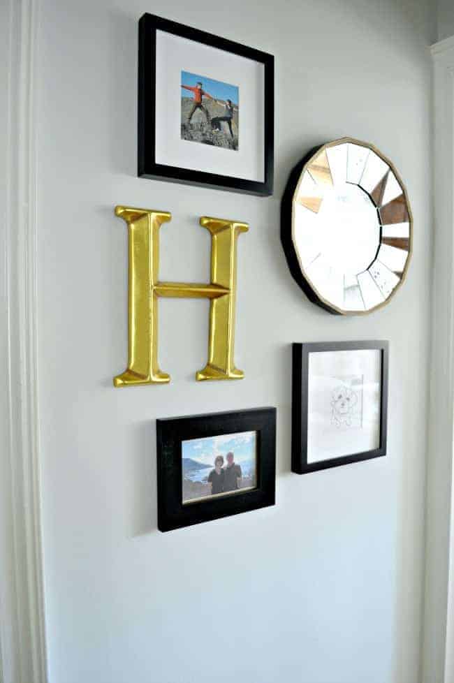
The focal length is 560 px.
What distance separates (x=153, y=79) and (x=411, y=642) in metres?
1.57

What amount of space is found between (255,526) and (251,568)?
92 millimetres

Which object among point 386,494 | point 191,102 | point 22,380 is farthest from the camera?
point 386,494

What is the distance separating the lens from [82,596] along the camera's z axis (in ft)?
3.26

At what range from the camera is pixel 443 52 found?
1.51m

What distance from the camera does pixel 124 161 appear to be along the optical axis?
102cm

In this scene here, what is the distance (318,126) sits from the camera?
1.30m

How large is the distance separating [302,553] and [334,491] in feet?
0.54

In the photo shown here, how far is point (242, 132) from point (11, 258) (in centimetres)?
53

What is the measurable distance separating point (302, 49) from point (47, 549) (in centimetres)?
115

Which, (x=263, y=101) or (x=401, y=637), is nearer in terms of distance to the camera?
(x=263, y=101)

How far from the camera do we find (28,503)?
915mm

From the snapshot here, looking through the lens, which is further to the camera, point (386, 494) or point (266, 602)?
point (386, 494)

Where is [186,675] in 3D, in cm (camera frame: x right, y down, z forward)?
(-8, 67, 112)

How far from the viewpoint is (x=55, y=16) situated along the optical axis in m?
0.94

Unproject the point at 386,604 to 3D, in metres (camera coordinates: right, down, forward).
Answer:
(0.43, 0.70, 1.50)

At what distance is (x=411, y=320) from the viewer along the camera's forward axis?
5.00 ft

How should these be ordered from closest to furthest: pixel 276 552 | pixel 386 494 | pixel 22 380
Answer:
pixel 22 380, pixel 276 552, pixel 386 494

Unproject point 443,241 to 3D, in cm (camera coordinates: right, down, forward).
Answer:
(59, -27, 154)

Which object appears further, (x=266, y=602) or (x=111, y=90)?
(x=266, y=602)

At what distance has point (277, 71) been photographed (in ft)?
4.00

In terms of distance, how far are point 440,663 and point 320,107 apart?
1.50 m

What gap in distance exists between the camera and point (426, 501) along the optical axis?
160 cm
